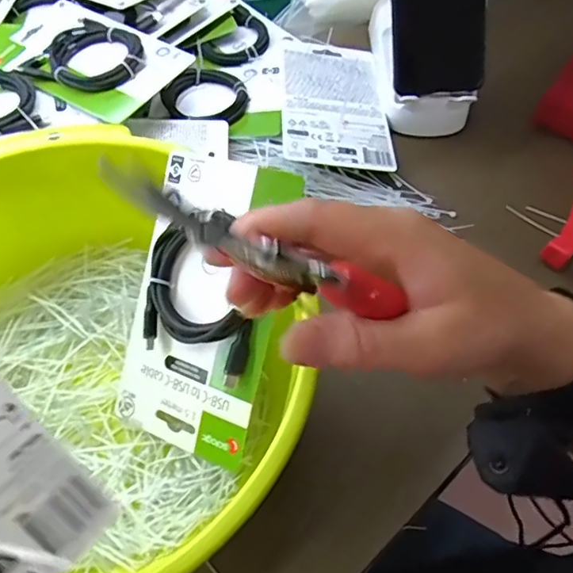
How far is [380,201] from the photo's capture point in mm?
462

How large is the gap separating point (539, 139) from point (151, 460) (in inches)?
17.33

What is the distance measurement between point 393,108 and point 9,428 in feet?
1.379

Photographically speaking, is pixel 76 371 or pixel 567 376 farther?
pixel 76 371

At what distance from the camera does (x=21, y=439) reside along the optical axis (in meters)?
0.208

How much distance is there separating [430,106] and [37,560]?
1.465ft

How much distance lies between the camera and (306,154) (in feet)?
1.478

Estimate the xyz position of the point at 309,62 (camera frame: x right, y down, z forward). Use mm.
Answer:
(23, -225, 530)

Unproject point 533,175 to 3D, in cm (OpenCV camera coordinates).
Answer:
(23.6, -10.6, 49.8)

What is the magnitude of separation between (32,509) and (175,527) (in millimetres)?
132

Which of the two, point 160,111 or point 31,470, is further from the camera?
point 160,111

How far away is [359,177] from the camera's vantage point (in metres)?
0.471

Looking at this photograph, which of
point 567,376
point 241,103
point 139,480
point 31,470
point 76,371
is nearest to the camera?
point 31,470

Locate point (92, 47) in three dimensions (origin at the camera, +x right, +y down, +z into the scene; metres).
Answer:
(-0.173, -0.213, 0.481)

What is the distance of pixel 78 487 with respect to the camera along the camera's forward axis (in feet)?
0.701

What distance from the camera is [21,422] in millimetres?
211

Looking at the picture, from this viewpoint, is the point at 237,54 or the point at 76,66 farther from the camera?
the point at 237,54

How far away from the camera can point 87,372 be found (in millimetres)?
375

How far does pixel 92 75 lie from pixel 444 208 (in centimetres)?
32.5

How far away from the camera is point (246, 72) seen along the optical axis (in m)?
0.529

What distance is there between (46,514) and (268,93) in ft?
1.329

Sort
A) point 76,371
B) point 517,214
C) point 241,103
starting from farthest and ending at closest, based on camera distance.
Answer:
point 241,103 > point 517,214 > point 76,371

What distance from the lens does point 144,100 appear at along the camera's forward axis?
17.96 inches
